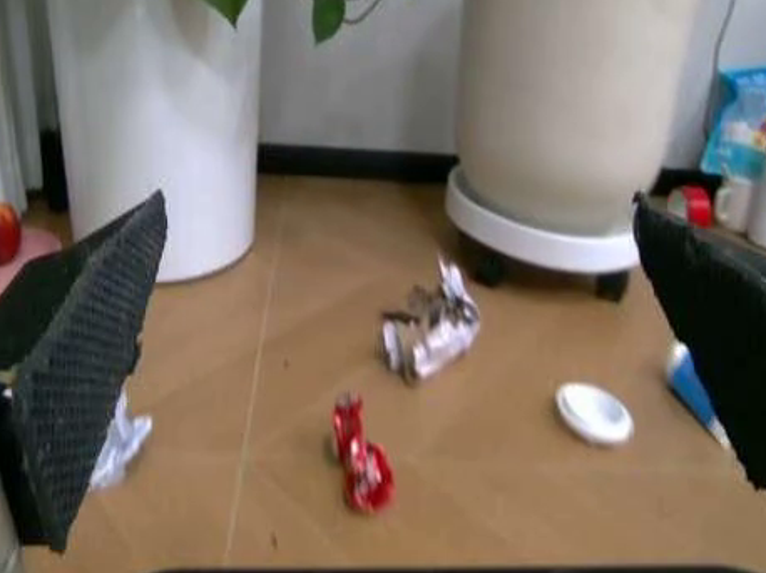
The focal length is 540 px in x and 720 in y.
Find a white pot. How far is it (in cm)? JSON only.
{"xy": [158, 77], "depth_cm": 86.0}
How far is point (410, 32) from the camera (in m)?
1.372
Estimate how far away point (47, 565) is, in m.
0.519
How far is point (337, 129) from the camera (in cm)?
143.3
